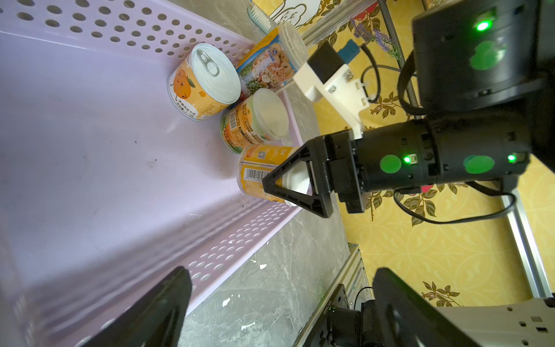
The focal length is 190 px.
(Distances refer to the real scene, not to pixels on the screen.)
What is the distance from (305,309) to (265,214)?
0.705 feet

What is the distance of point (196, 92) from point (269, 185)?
140 mm

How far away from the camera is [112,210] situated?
0.184 meters

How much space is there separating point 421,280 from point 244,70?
2.398 feet

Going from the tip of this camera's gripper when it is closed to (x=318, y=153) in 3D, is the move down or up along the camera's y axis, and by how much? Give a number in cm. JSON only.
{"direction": "up", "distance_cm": 6.2}

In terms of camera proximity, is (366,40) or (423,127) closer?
(423,127)

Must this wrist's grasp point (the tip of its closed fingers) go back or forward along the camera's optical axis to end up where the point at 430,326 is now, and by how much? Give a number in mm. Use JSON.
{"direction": "back", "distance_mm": 34}

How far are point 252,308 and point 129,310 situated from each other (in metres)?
0.259

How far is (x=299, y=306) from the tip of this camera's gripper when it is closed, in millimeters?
336

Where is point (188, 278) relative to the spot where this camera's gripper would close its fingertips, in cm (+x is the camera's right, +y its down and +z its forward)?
(-4.5, 0.1, 0.0)

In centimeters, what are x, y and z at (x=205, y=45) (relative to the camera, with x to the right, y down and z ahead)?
(-9.2, -14.5, 24.5)

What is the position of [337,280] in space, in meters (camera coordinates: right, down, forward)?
(0.152, 0.274, 0.504)

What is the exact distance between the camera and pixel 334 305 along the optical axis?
1.444ft

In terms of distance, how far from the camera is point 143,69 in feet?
0.780

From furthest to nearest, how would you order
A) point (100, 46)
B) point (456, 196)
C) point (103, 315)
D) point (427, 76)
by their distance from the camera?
point (456, 196)
point (100, 46)
point (103, 315)
point (427, 76)

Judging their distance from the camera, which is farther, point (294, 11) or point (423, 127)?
point (294, 11)

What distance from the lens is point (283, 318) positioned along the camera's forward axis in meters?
0.326

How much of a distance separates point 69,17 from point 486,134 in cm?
33.2

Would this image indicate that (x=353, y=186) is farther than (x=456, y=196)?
No

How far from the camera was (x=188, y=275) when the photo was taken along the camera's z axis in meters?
0.096

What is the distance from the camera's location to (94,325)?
6.13 inches

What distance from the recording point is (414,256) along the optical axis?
23.53 inches

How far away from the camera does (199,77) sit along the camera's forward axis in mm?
230

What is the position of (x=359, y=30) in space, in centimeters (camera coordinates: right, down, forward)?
(26.9, -42.9, 64.3)

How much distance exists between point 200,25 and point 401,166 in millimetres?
257

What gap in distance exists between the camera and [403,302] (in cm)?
7.3

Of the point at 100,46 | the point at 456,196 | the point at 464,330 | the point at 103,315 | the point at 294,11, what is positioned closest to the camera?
the point at 103,315
